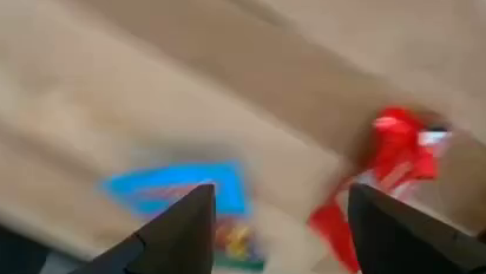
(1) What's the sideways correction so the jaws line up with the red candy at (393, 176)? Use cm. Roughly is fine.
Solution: right by 6
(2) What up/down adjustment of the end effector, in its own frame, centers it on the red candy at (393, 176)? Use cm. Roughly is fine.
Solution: down by 3
